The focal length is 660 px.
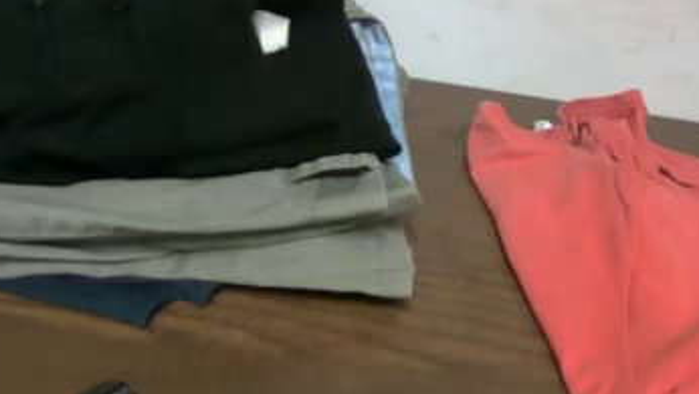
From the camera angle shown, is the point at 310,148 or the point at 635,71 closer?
the point at 310,148

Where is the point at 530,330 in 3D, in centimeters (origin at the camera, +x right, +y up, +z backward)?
(9.8, -7.2, -34.5)

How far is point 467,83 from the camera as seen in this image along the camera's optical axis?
0.610m

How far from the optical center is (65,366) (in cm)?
30.9

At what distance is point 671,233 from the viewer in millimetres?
400

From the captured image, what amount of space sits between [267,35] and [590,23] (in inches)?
12.38

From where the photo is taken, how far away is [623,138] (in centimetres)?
50.3

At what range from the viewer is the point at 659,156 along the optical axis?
49.3 centimetres

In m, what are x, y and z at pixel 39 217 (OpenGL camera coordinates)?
(-0.141, -0.009, -0.329)

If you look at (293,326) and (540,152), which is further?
(540,152)

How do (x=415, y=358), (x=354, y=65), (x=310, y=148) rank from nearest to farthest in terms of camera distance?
(x=415, y=358), (x=310, y=148), (x=354, y=65)

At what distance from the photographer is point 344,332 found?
1.101 ft

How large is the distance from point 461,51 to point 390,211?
296 millimetres

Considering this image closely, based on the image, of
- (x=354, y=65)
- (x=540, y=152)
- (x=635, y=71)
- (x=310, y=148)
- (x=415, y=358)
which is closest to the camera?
(x=415, y=358)

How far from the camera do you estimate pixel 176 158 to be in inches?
13.36

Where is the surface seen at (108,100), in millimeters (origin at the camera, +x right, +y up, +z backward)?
(-113, 47, -335)

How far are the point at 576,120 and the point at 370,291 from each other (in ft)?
0.960

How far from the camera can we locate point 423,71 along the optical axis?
61.0cm

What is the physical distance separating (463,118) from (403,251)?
0.751 feet

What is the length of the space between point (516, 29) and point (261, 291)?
1.171 feet

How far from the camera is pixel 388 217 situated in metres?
0.353

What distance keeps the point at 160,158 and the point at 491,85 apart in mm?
364

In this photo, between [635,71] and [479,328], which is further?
[635,71]
